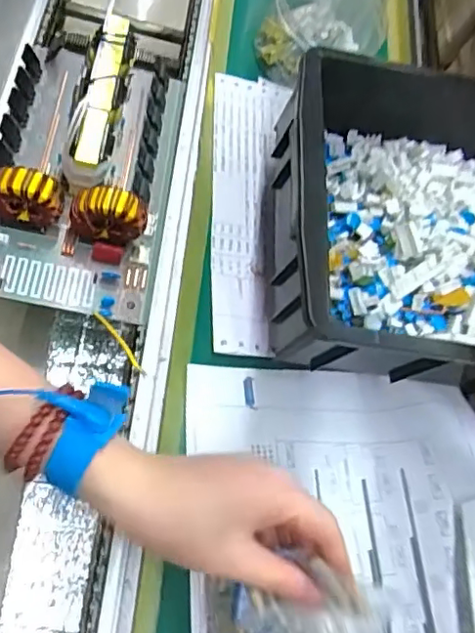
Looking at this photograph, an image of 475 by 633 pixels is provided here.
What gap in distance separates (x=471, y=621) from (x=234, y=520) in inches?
6.00

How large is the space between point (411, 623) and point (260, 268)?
235mm

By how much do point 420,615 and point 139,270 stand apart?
27.3 centimetres

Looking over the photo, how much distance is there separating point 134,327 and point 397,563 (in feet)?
0.721

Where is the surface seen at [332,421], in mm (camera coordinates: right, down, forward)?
(60, 69, 407)

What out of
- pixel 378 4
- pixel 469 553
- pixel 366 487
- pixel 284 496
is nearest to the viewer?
pixel 284 496

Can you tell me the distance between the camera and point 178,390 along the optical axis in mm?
372

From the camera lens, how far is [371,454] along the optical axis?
40.8cm

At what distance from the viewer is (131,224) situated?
0.366 meters

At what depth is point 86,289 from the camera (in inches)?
15.00

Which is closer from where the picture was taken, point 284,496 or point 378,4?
point 284,496

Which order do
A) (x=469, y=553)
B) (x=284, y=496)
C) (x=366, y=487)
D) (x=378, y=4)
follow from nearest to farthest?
(x=284, y=496)
(x=469, y=553)
(x=366, y=487)
(x=378, y=4)

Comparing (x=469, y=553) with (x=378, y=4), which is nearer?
(x=469, y=553)

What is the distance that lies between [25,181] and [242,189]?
171mm

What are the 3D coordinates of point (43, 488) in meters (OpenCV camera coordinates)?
(-0.151, 0.130, 0.422)

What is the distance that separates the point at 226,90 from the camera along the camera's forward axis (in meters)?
0.454

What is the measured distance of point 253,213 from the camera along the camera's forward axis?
0.434 metres

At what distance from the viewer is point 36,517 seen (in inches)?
16.37

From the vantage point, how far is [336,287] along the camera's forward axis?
1.303 ft

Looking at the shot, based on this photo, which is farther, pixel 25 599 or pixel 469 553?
pixel 25 599

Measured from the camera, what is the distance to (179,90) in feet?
1.512

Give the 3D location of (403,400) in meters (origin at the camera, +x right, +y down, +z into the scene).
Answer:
(0.105, 0.053, 0.407)

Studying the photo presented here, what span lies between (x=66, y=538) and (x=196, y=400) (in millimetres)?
158
